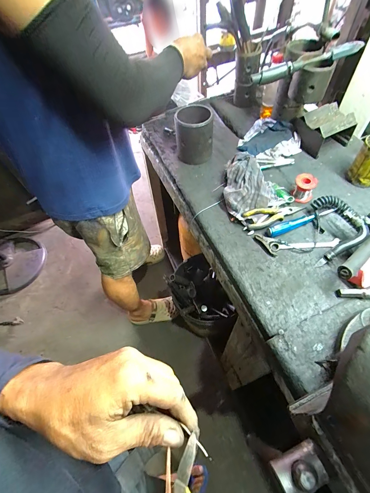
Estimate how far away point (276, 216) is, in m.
0.614
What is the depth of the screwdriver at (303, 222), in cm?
61.7
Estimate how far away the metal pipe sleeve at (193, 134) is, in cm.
75.5
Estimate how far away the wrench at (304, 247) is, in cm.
58.3
